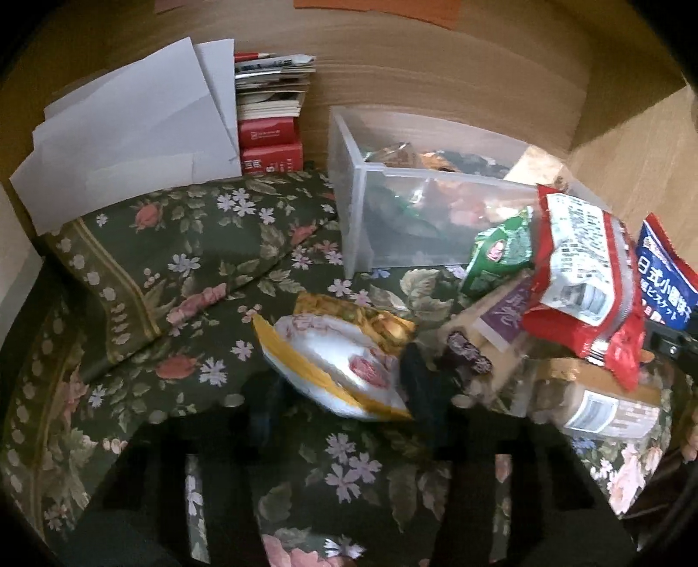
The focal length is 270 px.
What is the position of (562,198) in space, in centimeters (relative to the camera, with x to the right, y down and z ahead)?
(12.9, -5.1, 11.9)

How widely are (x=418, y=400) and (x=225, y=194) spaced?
17.9 centimetres

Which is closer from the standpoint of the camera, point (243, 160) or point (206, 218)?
point (206, 218)

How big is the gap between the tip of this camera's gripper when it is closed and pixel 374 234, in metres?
0.07

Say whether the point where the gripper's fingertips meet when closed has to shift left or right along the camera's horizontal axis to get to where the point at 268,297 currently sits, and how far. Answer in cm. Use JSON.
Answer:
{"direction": "left", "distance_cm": 4.7}

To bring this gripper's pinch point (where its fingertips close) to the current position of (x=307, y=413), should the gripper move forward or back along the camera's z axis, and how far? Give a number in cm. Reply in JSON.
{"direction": "back", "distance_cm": 2.9}

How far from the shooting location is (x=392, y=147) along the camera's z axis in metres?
0.19

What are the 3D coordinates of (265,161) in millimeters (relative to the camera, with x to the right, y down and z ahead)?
(-80, -116, 231)

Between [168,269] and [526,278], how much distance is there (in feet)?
0.80

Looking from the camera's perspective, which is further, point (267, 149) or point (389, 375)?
point (267, 149)

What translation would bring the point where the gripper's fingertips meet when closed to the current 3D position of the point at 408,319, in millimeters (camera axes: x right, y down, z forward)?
(35, -14, 22)

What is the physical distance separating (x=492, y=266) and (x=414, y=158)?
104 mm

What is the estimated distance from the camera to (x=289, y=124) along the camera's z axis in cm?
20.8

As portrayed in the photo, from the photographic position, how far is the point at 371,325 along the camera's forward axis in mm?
116

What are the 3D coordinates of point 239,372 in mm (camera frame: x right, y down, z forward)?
(-50, 41, 110)

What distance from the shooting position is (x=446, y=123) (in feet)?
0.79

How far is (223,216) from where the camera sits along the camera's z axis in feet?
0.57

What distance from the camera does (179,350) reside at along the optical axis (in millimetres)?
115

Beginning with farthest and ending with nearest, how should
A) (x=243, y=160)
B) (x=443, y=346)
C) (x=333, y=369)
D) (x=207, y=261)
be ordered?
(x=243, y=160) > (x=207, y=261) > (x=443, y=346) > (x=333, y=369)

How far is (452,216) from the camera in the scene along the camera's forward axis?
148 mm

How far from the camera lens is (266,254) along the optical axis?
176 millimetres

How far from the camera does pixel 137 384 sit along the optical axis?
9.3cm

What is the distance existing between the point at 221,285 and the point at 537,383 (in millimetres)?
184

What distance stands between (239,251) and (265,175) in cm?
7.6

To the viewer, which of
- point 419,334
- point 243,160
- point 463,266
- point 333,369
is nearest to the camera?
point 333,369

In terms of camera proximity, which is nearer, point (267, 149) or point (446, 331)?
point (446, 331)

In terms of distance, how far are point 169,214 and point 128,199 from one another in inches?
1.59
